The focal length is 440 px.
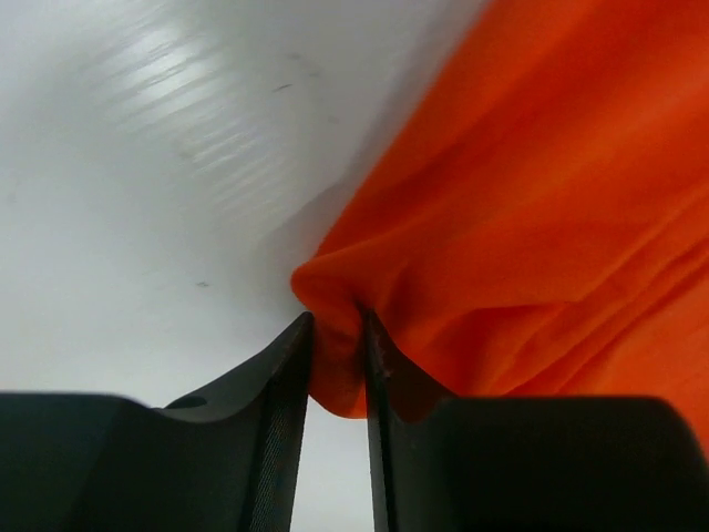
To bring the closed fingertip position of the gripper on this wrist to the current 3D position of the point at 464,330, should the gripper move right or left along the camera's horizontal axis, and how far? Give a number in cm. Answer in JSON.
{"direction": "right", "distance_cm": 4.3}

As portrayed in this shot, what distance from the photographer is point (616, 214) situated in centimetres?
12.6

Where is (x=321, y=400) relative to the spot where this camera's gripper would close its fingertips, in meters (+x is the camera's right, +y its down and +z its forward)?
(-0.005, 0.028, 0.001)

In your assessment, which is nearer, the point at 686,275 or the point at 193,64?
the point at 193,64

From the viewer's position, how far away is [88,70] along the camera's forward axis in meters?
0.101

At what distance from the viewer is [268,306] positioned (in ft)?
0.483

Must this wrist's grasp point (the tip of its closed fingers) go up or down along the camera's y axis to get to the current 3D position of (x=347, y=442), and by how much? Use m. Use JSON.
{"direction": "down", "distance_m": 0.062}

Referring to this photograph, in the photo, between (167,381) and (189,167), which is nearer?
(189,167)

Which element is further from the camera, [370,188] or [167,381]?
[167,381]

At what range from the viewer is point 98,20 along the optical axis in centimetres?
9.5

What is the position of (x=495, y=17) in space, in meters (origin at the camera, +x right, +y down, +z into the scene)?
(0.032, -0.057, 0.098)

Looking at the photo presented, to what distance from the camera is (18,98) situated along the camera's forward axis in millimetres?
104

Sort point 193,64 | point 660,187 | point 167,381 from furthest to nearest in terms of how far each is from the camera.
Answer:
point 167,381 > point 660,187 > point 193,64

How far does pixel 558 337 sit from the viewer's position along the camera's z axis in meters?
0.143

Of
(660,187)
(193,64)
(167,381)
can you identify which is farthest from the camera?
(167,381)

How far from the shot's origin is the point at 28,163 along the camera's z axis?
0.113m

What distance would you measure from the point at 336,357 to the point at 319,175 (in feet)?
0.195

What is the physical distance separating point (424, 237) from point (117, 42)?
0.090 metres

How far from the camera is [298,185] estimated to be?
121 millimetres

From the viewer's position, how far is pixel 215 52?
100 mm

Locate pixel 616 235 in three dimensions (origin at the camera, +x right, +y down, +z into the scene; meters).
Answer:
(0.078, -0.010, 0.128)

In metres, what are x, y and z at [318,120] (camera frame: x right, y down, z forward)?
(-0.009, -0.038, 0.111)

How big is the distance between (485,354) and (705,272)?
0.238ft

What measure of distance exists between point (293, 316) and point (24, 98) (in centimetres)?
9.4

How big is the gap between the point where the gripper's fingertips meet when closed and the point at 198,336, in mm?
50

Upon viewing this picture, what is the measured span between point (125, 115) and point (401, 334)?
10.1 cm
